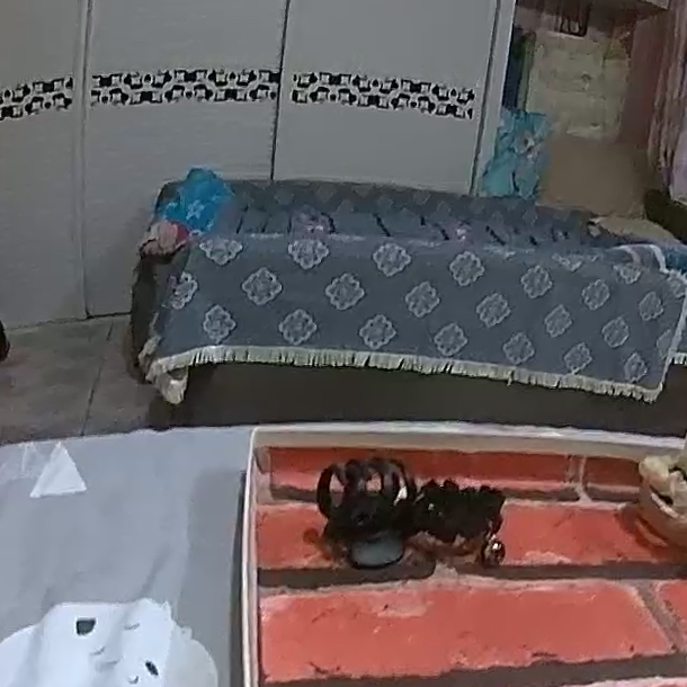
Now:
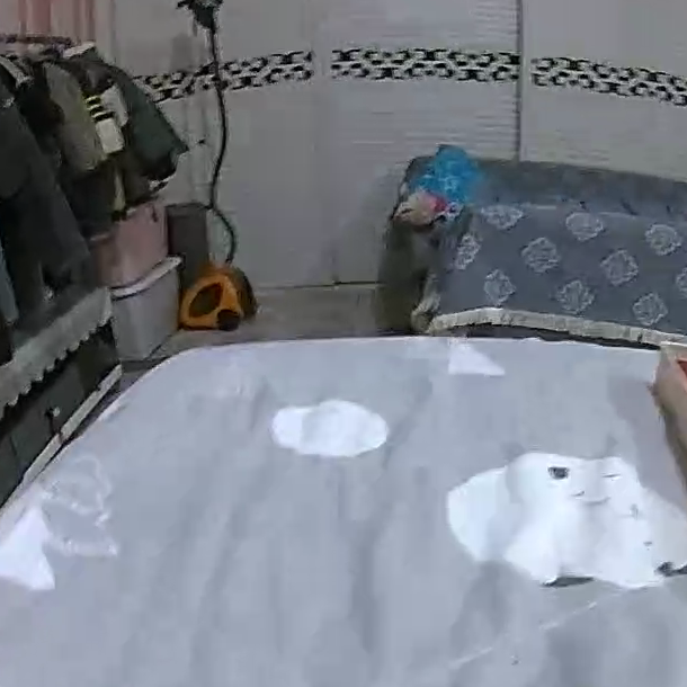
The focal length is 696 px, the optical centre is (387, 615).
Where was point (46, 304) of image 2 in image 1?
out of view
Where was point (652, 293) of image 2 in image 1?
[379, 315]
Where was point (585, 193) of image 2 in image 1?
[337, 210]
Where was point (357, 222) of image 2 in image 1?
[112, 252]
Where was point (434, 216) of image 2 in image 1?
[175, 246]
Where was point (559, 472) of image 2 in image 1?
[85, 625]
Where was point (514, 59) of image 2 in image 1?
[274, 76]
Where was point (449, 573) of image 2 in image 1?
out of view
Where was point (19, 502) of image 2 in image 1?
out of view
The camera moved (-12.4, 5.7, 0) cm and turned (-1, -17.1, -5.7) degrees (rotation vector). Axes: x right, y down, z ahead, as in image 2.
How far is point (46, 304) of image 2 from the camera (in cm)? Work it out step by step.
Match in image 1: out of view, so can't triangulate
Depth ≈ 187.4 cm
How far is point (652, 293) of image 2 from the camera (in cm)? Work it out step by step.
Match in image 1: (379, 315)
Lens distortion: too large to triangulate
Depth ≈ 136.1 cm
